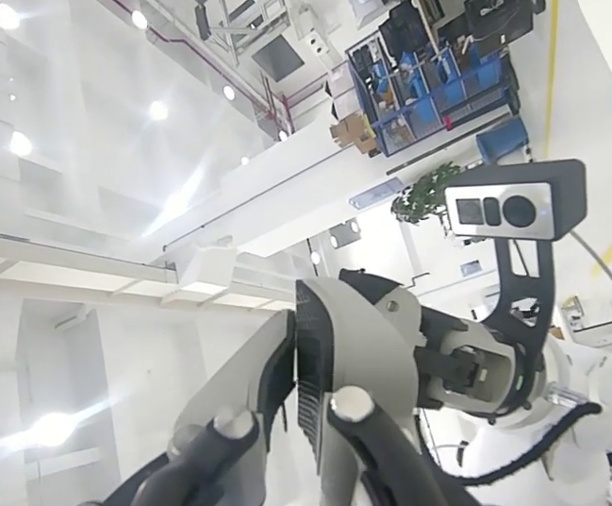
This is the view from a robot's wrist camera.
(1) Looking at this photo, what's the depth of the surface at <75, 146>, in feet? Roughly is fine. Just the number.
Solution: 16
(2) How far into the scene is the surface at <467, 2>, counting from the camera, in feet? Roughly is fine. Just the number.
Solution: 12
(3) Which is nearer to the camera, would you say: the surface at <488, 175> or the surface at <161, 230>?
Solution: surface at <488, 175>
(4) Looking at this photo, what's the depth of the surface at <296, 179>, in feet? Roughly is fine. Just the number.
Solution: 20
(5) Can you measure the surface at <161, 230> to the surface at <296, 179>, in feet? Roughly is fine. Just the number.
Solution: 7
